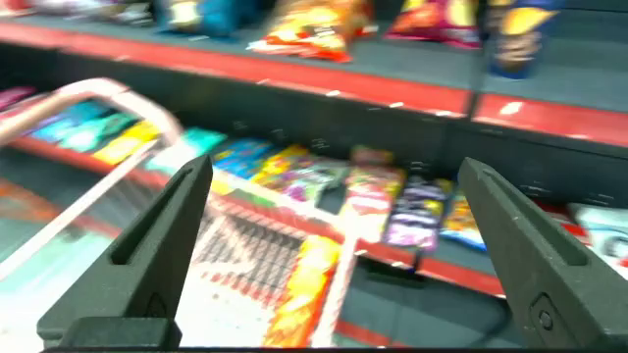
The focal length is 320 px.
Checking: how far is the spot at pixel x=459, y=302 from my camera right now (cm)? approximately 104.8 cm
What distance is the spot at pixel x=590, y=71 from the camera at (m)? approximately 0.482 m
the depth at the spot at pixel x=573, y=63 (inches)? approximately 19.7 in
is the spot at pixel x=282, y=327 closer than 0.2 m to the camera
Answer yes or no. no
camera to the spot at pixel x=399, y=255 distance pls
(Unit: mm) approximately 750 mm
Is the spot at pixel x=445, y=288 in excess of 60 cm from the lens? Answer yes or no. yes
